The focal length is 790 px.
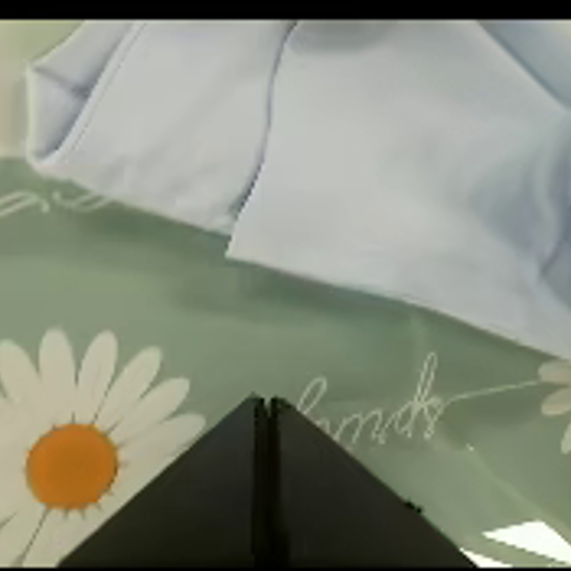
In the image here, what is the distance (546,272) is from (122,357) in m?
0.238

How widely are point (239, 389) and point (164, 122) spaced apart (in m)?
0.124

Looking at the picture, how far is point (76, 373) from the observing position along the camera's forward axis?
32.7 cm

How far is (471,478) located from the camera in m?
0.419

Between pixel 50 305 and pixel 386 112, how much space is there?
182 millimetres

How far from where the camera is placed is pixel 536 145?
0.423m

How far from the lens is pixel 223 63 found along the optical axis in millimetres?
345

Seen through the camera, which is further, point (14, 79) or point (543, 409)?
point (543, 409)

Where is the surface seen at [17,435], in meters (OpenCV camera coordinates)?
(-0.109, 0.061, 0.318)

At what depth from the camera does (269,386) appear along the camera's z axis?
366 mm

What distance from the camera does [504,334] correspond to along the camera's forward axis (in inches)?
16.66

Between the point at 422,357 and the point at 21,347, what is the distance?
0.197 meters

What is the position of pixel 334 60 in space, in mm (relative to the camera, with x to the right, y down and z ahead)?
(23, -105, 368)

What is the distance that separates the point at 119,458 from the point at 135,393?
0.095 feet

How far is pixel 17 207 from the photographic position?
12.33 inches

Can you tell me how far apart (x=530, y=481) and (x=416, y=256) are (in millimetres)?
150

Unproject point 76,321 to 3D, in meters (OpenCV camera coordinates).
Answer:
(-0.087, 0.015, 0.326)

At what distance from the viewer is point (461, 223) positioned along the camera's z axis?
0.406m

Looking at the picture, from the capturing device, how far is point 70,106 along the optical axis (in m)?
0.319
